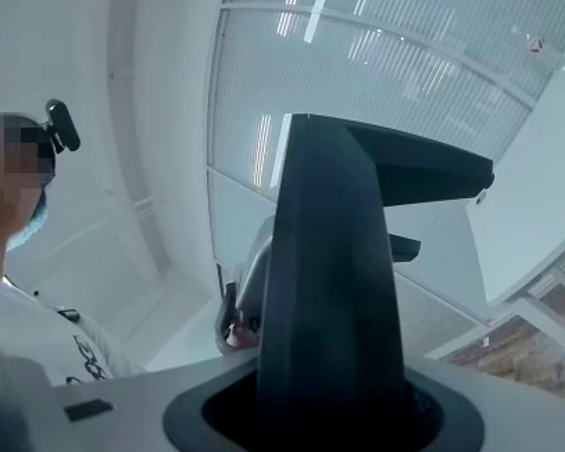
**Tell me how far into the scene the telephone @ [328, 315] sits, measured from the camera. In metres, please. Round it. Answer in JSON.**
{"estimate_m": 0.07}

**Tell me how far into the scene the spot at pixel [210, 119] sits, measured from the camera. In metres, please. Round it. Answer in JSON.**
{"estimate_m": 1.36}

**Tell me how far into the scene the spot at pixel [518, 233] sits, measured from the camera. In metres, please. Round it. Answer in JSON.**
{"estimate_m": 0.32}

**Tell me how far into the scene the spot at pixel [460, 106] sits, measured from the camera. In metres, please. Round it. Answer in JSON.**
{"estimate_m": 0.59}

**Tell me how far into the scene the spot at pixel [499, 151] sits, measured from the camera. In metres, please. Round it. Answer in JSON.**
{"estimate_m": 0.55}

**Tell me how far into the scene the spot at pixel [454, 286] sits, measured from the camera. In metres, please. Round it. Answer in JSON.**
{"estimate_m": 0.88}

